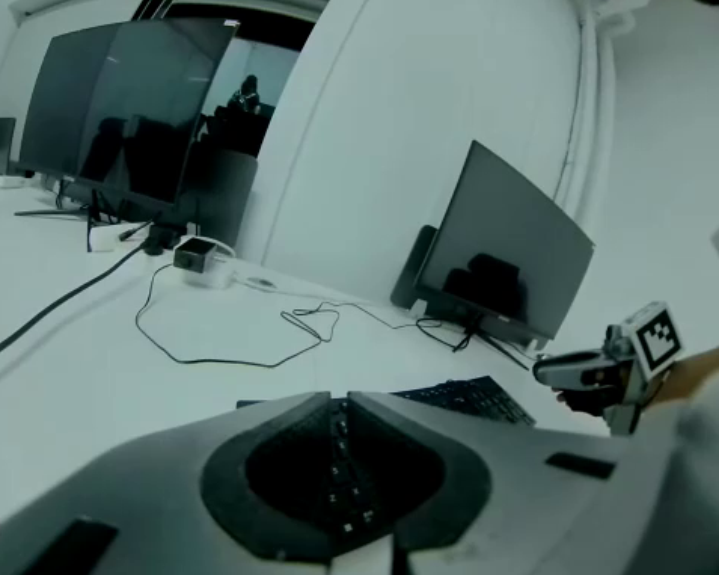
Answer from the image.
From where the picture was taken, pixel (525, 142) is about 68.9 cm away.
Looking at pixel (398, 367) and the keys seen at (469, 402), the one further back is pixel (398, 367).
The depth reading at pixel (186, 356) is 20.0 cm.
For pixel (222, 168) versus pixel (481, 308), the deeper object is pixel (481, 308).
